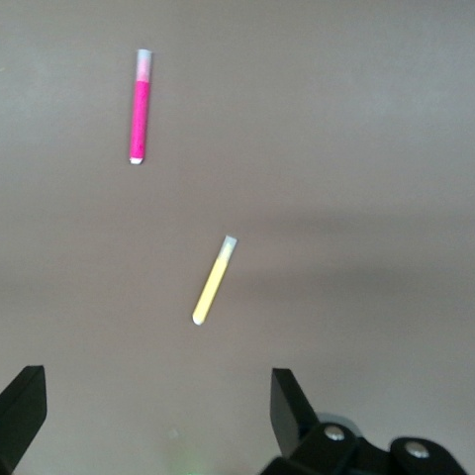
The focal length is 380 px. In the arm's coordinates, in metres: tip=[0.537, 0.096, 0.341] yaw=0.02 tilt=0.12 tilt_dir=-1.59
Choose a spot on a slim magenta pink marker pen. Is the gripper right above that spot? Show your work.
Slim magenta pink marker pen: at (143, 56)
Spot straight below the gripper: (177, 221)
Offset right in the picture: about -0.037 m
Offset up in the picture: about 0.201 m
Picture right, in the arm's axes = (cos(yaw), sin(yaw)) = (cos(0.02), sin(0.02)) = (1.000, 0.020)
Picture up, in the arm's axes = (-sin(yaw), cos(yaw)) = (-0.020, 1.000)
Move = offset right * picture right + offset up * picture up = -0.037 * (1.000, 0.020) + 0.201 * (-0.020, 1.000) = (-0.041, 0.200) m
New position = tip + move = (0.537, 0.096) + (-0.041, 0.200) = (0.496, 0.296) m
Distance to move = sqrt((-0.041)^2 + 0.200^2) = 0.204 m
Lined up (within 0.02 m)? 0.204 >= 0.02, so no
